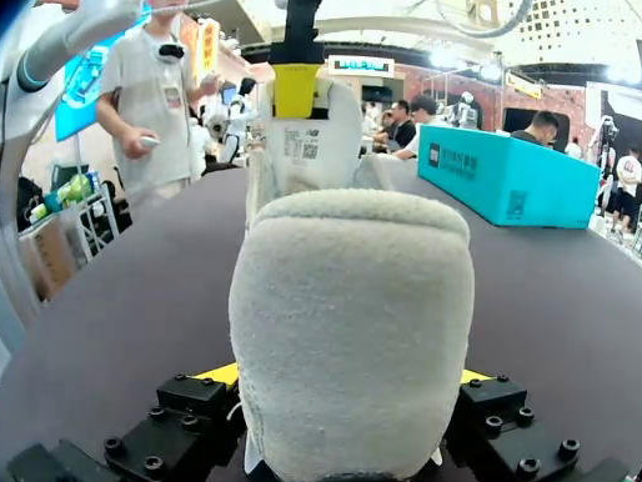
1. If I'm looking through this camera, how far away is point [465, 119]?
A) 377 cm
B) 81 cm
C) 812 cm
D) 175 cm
A
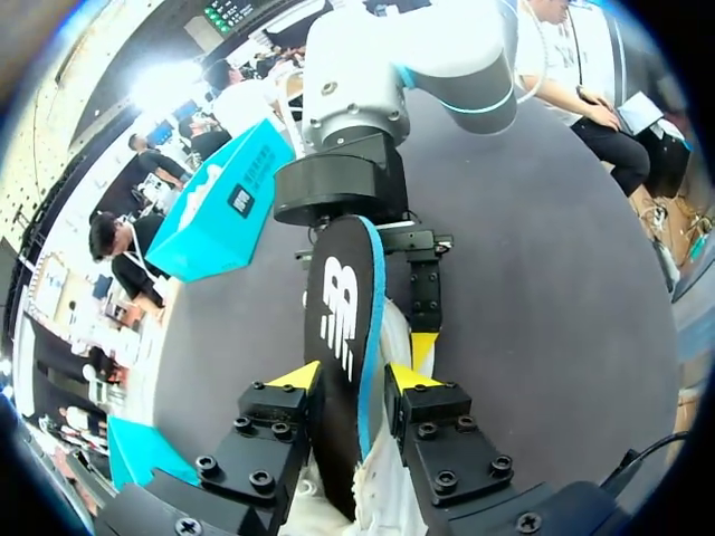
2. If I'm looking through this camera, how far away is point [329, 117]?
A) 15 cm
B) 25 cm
A
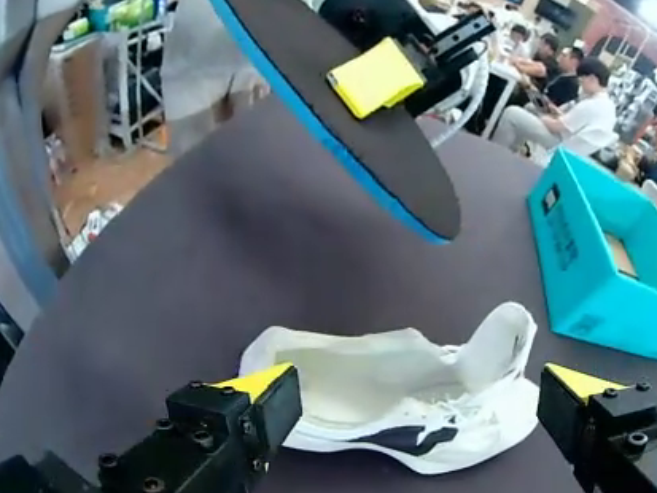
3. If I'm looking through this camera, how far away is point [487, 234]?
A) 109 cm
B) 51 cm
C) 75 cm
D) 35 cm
B
